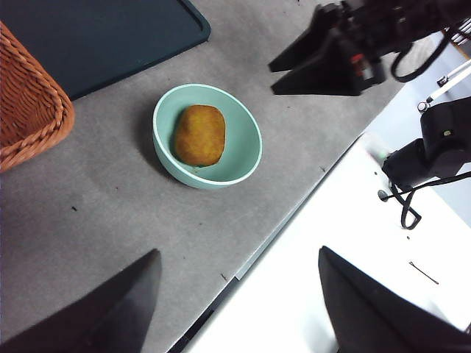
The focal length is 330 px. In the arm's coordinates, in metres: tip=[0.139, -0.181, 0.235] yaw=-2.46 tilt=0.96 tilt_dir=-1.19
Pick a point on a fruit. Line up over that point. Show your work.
Fruit: at (199, 134)
Going straight down, the gripper lands at: (147, 329)
Offset right in the image ≈ 0.020 m
Offset up in the image ≈ 0.183 m
Image right, in the arm's axes = (cos(yaw), sin(yaw)) = (cos(-2.46), sin(-2.46)) = (-0.777, -0.630)
Image up, in the arm's axes = (-sin(yaw), cos(yaw)) = (0.630, -0.777)
Move = offset right × image right + offset up × image up = 0.020 × (-0.777, -0.630) + 0.183 × (0.630, -0.777) = (0.100, -0.155) m
Target = tip + move = (0.139, -0.181) + (0.100, -0.155) = (0.239, -0.336) m
Length of the move = √(0.100² + (-0.155)²) = 0.184 m
Lined up before moving (within 0.02 m)? 0.184 ≥ 0.02, so no
